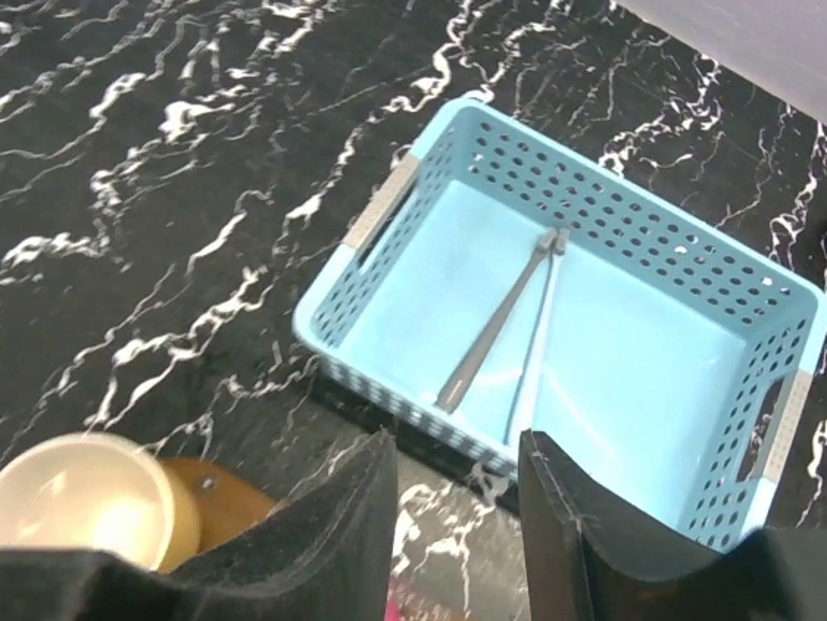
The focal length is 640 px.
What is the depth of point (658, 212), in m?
0.44
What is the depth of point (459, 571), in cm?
41.3
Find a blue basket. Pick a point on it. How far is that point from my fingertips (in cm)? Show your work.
Where the fingertips would meet: at (433, 435), depth ≈ 14.9 cm
Blue basket: at (667, 236), depth ≈ 45.2 cm
Forward = object depth − fingertip depth = 45.2 − 14.9 = 30.3 cm
Right of the fingertips ≈ 15.0 cm
Down from the fingertips ≈ -10.5 cm
Straight-line distance = √(forward² + right² + down²) = √(30.3² + 15.0² + (-10.5)²) = 35.4 cm
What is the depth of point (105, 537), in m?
0.30
